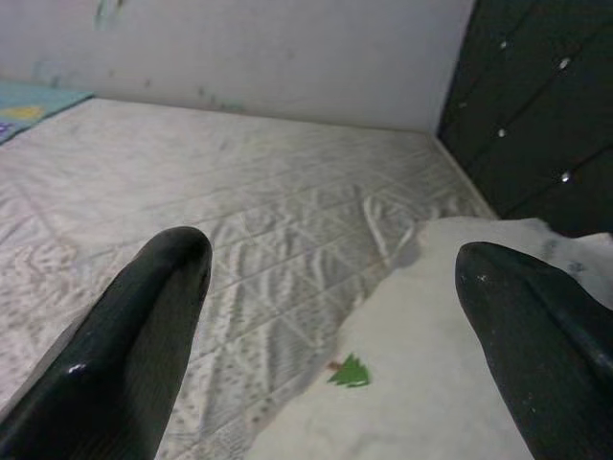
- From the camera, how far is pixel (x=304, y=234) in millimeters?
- 780 millimeters
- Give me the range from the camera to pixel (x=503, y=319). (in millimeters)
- 80 millimeters
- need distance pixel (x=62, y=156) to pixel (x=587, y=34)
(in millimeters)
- 1126 millimeters
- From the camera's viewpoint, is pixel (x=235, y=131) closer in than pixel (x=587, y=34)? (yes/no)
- no
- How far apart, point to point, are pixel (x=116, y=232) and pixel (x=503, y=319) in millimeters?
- 750 millimeters
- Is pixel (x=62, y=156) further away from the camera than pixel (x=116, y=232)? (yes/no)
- yes
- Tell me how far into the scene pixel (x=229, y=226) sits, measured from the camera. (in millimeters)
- 772 millimeters
